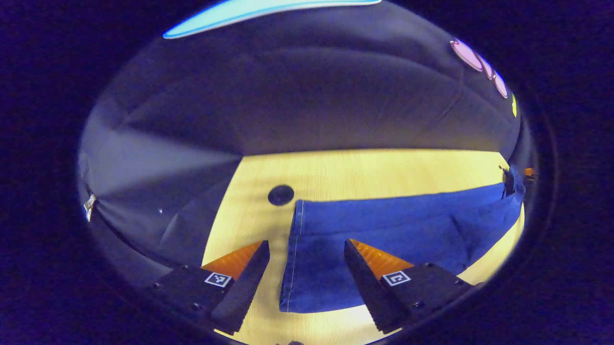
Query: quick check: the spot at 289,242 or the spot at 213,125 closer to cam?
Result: the spot at 289,242
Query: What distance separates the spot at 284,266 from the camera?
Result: 197 mm
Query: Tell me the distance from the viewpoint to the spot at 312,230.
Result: 234 mm
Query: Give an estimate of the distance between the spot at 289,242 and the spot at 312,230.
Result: 43 mm
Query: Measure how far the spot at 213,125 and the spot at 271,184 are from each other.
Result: 189 mm
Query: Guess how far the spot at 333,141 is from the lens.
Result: 324 mm
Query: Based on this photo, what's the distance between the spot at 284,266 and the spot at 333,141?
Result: 290 mm
